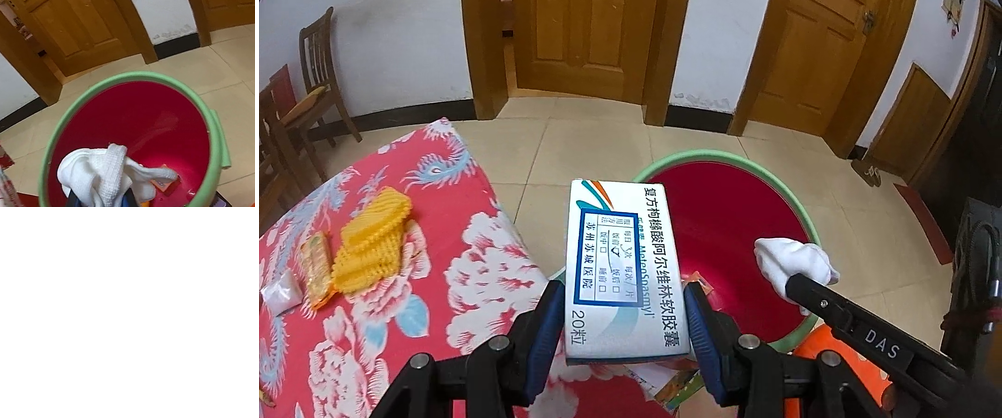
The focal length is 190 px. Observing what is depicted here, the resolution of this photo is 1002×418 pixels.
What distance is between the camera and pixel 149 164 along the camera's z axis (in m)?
0.40

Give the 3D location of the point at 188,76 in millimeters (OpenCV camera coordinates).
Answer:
(374, -178, 1104)

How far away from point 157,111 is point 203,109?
0.11m

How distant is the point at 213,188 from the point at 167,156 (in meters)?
0.25

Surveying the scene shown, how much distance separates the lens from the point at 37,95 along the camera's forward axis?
57.08 inches

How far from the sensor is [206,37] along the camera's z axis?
1.23 metres

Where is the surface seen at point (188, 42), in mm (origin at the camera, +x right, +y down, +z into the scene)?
(449, -462, 1260)

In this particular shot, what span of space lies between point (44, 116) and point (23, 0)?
1.04 m

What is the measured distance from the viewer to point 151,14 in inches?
44.44

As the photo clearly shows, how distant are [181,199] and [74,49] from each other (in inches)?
59.09

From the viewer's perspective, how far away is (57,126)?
28.0cm

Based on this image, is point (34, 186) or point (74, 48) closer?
point (34, 186)

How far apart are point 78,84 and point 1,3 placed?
108.3 cm

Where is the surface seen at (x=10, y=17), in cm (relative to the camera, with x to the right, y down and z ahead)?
(-101.0, -88.2, 136.9)

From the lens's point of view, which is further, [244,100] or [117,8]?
[117,8]

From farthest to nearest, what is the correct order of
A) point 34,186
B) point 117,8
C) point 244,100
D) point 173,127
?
point 117,8 → point 34,186 → point 244,100 → point 173,127

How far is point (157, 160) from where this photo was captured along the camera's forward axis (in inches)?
15.53

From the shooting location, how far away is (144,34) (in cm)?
120.7

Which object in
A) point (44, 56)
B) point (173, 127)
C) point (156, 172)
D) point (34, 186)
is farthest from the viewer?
point (44, 56)

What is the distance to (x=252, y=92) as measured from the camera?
84.0 cm

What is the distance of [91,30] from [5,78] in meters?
0.80

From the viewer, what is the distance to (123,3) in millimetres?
1061
